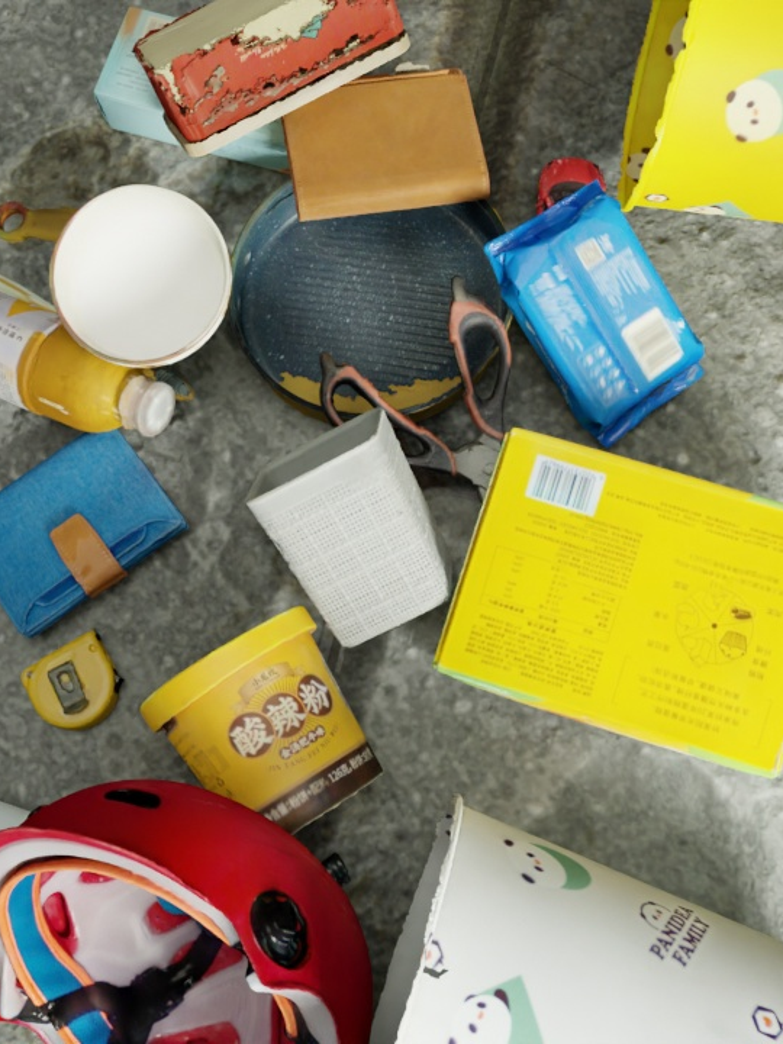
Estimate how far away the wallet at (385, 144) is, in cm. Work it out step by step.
Edges: (288, 156), (479, 132)
Actual span ≈ 13.0 cm
Span in pixels = √((479 - 288)² + (156 - 132)²) = 193 px
Focal length ≈ 1330 px
Distance = focal length × actual span / span in pixels = 1330 × 13.0 / 193 = 89.6 cm
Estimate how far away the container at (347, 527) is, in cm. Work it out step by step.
Edges: (307, 443), (399, 626)
Actual span ≈ 12.8 cm
Span in pixels = √((399 - 307)² + (626 - 443)²) = 205 px
Distance = focal length × actual span / span in pixels = 1330 × 12.8 / 205 = 83.0 cm
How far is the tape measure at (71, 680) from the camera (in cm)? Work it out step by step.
Edges: (33, 708), (114, 663)
Actual span ≈ 6.0 cm
Span in pixels = √((114 - 33)² + (708 - 663)²) = 93 px
Distance = focal length × actual span / span in pixels = 1330 × 6.0 / 93 = 85.8 cm
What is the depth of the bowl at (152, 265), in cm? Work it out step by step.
Edges: (48, 276), (232, 276)
Actual span ≈ 11.8 cm
Span in pixels = 232 - 48 = 184 px
Distance = focal length × actual span / span in pixels = 1330 × 11.8 / 184 = 85.3 cm
